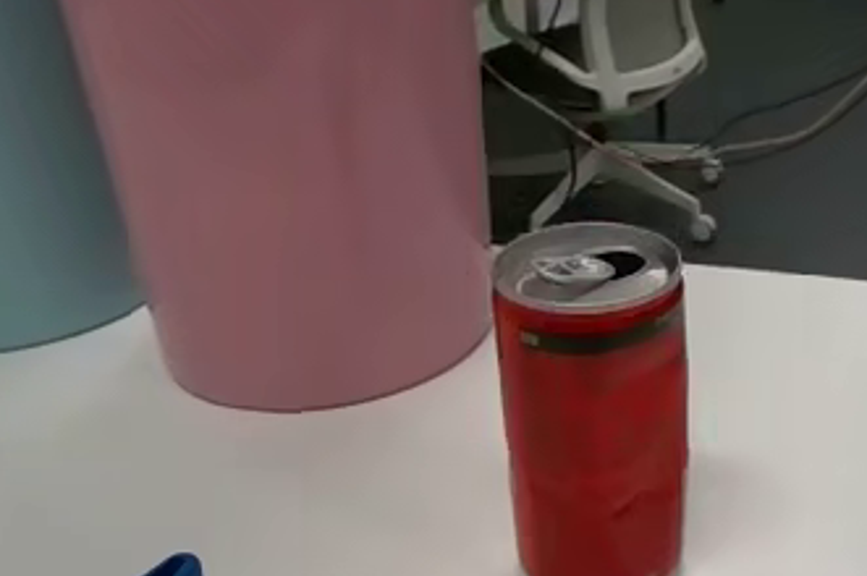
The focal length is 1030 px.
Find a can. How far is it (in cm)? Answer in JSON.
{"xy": [593, 360], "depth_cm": 26.2}
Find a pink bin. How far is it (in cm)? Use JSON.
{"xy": [278, 61], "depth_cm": 34.4}
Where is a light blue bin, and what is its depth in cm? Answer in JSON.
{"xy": [43, 231], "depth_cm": 45.0}
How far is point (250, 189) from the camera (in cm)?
36.3
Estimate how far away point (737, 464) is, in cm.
36.4
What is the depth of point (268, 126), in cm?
35.3
